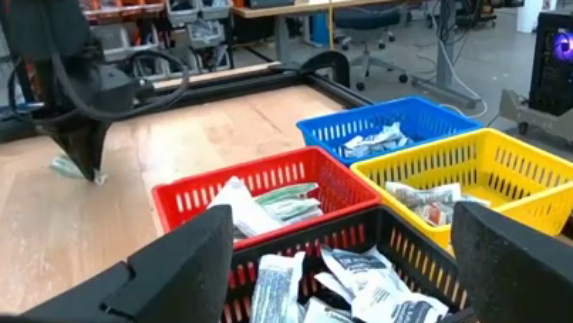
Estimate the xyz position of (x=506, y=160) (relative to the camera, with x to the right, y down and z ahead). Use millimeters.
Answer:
(196, -1, 406)

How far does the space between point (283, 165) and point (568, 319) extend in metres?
0.35

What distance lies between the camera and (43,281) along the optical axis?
0.37 metres

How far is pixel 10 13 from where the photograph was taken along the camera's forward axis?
369 mm

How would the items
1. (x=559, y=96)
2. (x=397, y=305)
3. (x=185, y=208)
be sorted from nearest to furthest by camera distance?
(x=397, y=305)
(x=185, y=208)
(x=559, y=96)

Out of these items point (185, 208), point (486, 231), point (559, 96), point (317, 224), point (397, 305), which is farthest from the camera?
point (559, 96)

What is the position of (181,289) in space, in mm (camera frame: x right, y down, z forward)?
(-17, 20, 74)

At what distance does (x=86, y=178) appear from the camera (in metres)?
0.53

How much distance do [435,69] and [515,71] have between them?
1.794ft

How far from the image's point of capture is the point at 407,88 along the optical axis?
3.25m

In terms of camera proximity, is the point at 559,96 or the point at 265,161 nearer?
the point at 265,161

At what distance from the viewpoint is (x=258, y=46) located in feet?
10.53

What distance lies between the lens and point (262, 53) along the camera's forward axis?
3.18m

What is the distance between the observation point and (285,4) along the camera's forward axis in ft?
7.76

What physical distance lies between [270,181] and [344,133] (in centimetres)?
12.3

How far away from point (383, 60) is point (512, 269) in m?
3.81

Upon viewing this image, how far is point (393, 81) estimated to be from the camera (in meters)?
3.41

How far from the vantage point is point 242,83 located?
0.78 metres

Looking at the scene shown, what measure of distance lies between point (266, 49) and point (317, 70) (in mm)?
2496

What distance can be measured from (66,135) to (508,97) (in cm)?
245.5

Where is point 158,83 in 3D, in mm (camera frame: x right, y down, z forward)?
(-228, -140, 823)

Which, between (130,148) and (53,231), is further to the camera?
(130,148)

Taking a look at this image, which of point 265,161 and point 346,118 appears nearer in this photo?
point 265,161
